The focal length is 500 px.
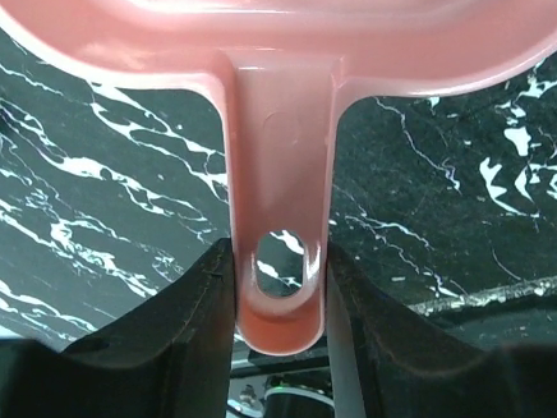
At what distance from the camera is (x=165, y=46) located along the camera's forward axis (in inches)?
4.38

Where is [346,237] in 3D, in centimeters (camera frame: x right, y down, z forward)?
(3.4, 1.4, 24.7)

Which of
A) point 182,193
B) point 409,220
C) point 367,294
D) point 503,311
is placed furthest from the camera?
point 503,311

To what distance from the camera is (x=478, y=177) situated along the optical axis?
19.5cm

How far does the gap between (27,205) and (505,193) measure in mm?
261

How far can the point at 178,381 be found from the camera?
62mm

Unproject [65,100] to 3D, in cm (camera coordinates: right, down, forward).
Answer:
(-9.3, -4.8, 21.9)

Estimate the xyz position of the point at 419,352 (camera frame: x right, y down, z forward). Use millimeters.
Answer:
(20, 21, 72)

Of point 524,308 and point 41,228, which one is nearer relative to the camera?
point 524,308

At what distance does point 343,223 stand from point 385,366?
0.177 m

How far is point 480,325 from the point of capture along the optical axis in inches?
11.42

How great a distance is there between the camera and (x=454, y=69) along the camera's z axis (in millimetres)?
103

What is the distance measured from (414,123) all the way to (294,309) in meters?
0.085

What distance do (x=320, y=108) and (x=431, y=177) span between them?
10.6 centimetres

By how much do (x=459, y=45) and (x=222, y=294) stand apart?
0.074 m

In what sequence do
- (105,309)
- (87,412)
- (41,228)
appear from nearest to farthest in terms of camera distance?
(87,412), (41,228), (105,309)

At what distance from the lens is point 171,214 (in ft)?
0.879

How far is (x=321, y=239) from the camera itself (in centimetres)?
13.1

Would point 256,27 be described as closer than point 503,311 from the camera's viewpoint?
Yes

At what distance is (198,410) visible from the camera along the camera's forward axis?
0.253ft

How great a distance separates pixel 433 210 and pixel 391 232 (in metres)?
0.026

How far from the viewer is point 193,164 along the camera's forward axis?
0.231 meters

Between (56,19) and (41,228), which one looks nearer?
(56,19)
